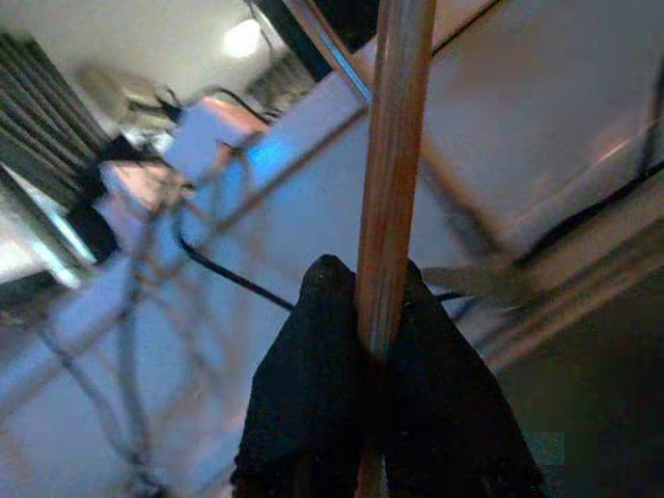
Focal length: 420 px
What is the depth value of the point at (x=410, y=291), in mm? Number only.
79
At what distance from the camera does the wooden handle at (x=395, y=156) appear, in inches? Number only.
2.8
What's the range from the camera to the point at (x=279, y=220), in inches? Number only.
14.6
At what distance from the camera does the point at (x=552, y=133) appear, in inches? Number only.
13.7
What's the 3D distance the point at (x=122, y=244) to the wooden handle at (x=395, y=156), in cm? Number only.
37.4
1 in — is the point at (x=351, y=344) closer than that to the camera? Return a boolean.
False
